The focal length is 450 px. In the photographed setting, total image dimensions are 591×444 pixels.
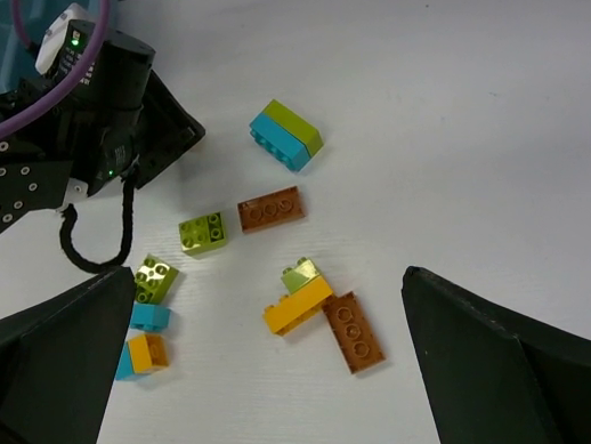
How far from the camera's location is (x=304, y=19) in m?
0.52

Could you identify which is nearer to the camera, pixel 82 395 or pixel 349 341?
pixel 82 395

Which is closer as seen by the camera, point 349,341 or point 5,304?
point 349,341

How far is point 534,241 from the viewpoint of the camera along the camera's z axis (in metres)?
0.39

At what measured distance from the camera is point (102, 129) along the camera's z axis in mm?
284

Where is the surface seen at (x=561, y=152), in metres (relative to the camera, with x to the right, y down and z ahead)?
(0.237, -0.062, 0.412)

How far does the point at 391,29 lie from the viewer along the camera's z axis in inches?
19.35

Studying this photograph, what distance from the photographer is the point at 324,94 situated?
0.48 metres

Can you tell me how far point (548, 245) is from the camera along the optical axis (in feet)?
1.28

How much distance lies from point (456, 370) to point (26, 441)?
0.309 feet

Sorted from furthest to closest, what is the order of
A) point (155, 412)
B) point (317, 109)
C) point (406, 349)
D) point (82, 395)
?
point (317, 109), point (155, 412), point (406, 349), point (82, 395)

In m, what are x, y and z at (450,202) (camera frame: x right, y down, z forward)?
(0.140, -0.018, 0.419)

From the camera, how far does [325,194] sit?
0.45 m

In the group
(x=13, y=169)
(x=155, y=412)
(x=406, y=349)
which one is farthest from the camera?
(x=155, y=412)

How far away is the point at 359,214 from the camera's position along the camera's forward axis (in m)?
0.43

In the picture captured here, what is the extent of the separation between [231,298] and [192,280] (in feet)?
0.15

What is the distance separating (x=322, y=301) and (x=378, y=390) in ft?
0.28

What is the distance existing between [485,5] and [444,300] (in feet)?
1.52

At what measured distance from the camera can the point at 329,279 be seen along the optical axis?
1.381 feet

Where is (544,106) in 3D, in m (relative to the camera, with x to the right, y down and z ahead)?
(0.231, -0.107, 0.428)

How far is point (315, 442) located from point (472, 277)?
0.19 m

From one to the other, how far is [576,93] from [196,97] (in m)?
0.39
